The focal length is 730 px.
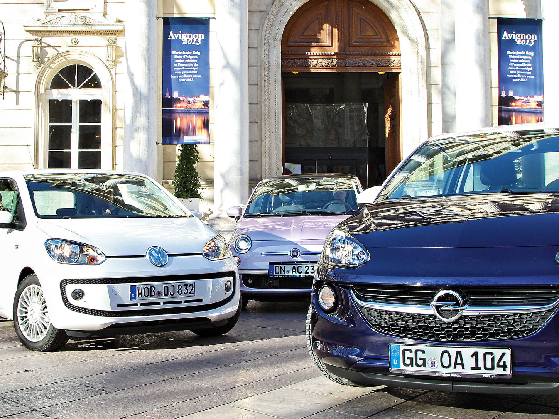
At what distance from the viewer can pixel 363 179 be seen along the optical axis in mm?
20974

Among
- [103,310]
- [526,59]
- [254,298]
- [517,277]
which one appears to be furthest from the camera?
[526,59]

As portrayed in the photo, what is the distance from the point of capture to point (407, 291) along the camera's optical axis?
12.9ft

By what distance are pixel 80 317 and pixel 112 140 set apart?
13.5 m

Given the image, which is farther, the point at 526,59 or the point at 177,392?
the point at 526,59

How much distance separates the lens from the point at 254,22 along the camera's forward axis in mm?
19154

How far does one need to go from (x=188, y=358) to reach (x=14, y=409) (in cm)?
187

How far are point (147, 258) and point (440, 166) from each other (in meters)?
2.59

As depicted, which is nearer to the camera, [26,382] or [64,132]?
[26,382]

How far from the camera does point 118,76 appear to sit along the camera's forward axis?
18.9m

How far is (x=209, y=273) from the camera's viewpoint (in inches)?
260

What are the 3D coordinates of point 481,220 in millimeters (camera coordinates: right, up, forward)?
(1119, -60, 4138)

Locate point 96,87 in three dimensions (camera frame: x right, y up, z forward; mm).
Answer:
(-4927, 3286, 19129)

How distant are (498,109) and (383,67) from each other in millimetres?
3224

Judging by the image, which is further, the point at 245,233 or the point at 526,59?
the point at 526,59

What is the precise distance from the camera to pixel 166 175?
18.8 meters

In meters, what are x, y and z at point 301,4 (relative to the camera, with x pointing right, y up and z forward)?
(0.60, 5.56, 19.48)

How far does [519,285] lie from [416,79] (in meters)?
16.5

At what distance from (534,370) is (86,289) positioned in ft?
12.3

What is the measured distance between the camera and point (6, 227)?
6.96m

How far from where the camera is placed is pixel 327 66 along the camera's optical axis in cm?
1986

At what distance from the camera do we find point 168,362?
589 centimetres

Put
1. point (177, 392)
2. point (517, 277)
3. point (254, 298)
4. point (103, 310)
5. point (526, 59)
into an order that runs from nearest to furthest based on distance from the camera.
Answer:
point (517, 277)
point (177, 392)
point (103, 310)
point (254, 298)
point (526, 59)
